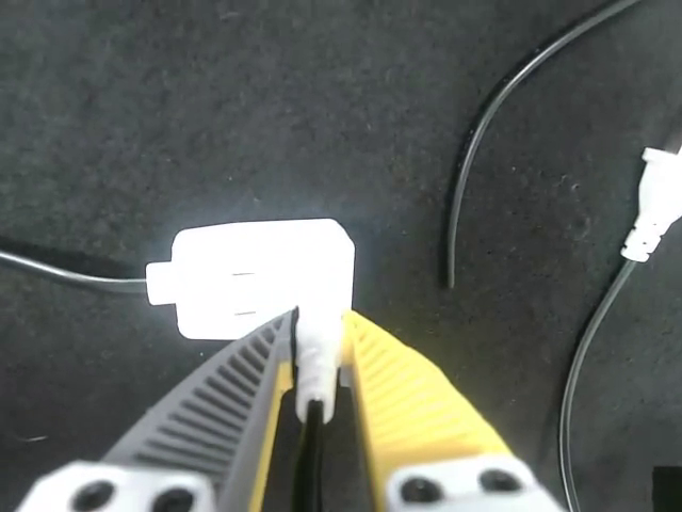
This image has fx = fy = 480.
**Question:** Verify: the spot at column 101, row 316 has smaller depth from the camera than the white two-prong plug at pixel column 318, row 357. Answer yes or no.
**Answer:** No

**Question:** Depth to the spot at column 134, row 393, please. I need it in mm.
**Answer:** Approximately 152 mm

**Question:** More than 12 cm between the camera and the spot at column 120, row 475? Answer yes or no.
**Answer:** No

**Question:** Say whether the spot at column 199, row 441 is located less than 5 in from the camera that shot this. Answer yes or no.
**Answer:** Yes

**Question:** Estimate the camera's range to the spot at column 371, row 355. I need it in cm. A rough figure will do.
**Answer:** Approximately 11 cm

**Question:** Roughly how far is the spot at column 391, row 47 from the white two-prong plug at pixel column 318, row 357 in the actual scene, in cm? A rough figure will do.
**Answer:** Approximately 8 cm

